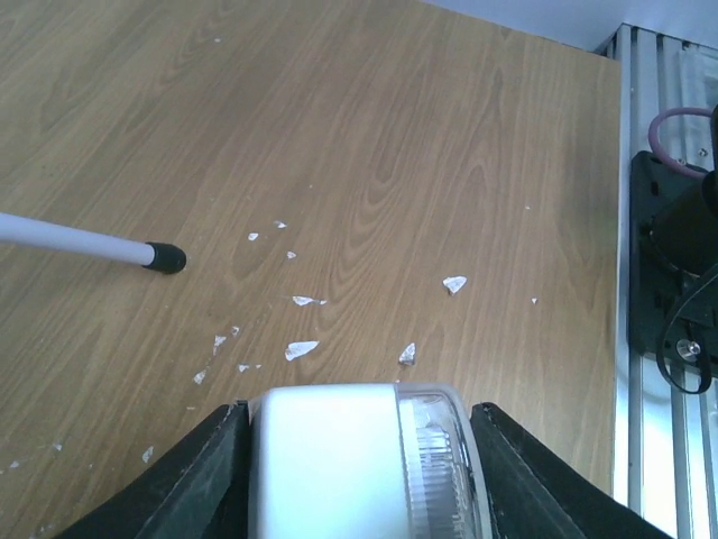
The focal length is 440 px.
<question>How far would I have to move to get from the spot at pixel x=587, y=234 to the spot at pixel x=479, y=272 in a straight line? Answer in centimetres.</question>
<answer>10.5</answer>
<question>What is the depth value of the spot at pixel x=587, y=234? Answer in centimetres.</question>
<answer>35.4</answer>
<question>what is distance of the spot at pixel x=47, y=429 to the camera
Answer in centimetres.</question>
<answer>24.5</answer>
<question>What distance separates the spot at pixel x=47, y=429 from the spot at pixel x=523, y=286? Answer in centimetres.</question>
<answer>31.7</answer>
